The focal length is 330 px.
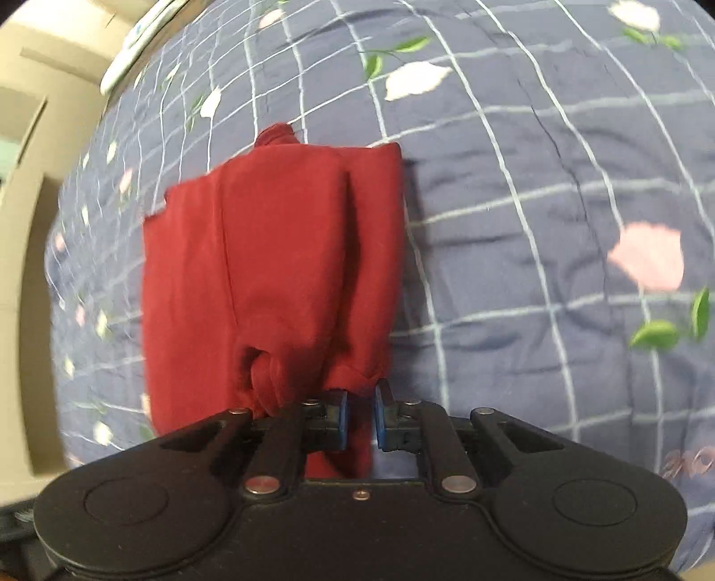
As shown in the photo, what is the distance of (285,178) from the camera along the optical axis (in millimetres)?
196

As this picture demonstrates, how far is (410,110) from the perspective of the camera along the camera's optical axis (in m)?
0.21

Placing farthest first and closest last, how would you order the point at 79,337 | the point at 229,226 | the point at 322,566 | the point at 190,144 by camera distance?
the point at 79,337
the point at 190,144
the point at 229,226
the point at 322,566

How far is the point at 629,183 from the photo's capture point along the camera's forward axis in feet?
0.45

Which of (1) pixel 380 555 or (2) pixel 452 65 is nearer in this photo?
(1) pixel 380 555

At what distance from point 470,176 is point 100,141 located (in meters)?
0.94

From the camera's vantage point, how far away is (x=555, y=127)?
0.533 feet

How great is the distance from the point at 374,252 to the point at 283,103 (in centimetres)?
21.4

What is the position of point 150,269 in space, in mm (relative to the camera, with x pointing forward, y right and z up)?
(267, -199, 37)

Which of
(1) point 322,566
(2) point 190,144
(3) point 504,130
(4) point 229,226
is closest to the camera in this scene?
(1) point 322,566

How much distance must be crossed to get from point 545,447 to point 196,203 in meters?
0.27

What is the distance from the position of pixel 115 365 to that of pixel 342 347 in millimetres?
445

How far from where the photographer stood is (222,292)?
201 millimetres

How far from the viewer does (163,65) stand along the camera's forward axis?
1.532 ft

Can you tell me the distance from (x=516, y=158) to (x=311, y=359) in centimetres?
16.6

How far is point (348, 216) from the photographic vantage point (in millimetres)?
186

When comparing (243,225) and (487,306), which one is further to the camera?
(243,225)

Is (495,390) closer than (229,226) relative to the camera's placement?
Yes

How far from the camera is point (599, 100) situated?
0.15 meters

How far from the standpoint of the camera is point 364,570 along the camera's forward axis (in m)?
0.04

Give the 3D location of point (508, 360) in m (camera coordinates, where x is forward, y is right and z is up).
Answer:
(0.167, 0.080, -0.028)

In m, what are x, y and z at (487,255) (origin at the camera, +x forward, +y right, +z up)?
(0.181, 0.072, 0.030)

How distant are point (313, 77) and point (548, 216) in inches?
9.78
